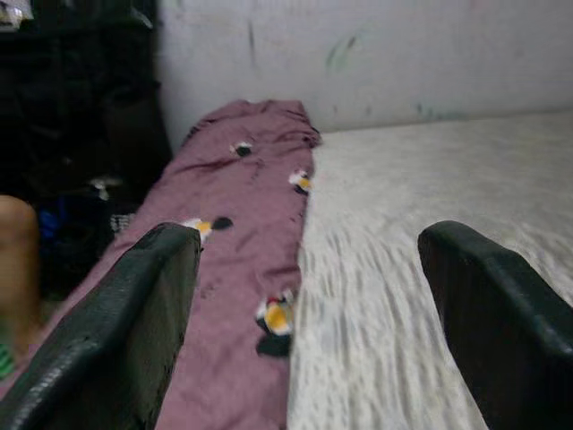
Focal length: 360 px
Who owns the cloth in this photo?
The photo can't show that.
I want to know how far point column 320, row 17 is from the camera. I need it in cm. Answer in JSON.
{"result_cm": 119.1}
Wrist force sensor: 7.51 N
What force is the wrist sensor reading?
7.51 N
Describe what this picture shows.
Two dark gripper fingers reach over a flat surface with a pale, wrinkled covering and a long purple-pink patterned cloth, with a stained pale wall behind and dark items on the left.
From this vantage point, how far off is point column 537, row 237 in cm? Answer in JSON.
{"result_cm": 65.8}
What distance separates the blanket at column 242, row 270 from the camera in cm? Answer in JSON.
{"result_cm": 65.7}
